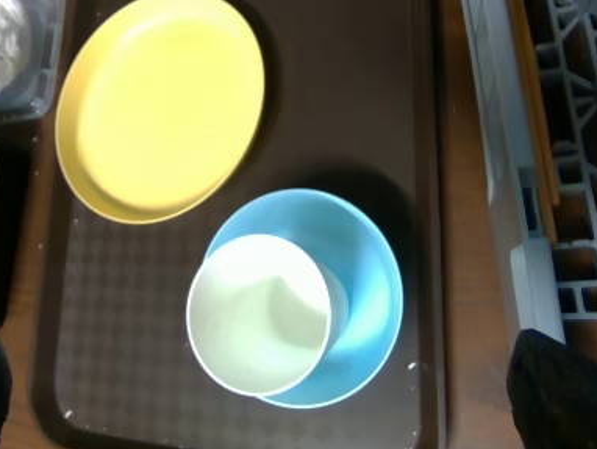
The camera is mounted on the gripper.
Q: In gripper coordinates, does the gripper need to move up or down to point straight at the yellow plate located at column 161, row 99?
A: Down.
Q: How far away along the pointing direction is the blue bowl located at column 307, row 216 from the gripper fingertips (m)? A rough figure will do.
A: 0.21 metres.
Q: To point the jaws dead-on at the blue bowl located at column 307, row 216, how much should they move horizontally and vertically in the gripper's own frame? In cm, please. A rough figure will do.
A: 3 centimetres right / 7 centimetres down.
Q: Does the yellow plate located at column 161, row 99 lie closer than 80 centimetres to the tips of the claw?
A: Yes.
